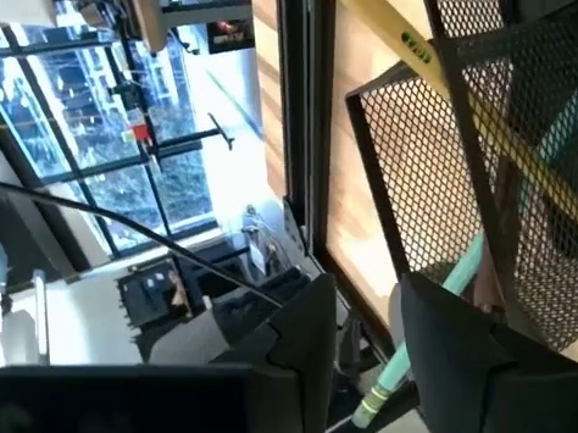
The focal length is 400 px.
Find: distance between gripper tips and the teal pen at (467, 267). Tell me briefly. Approximately 6 cm.
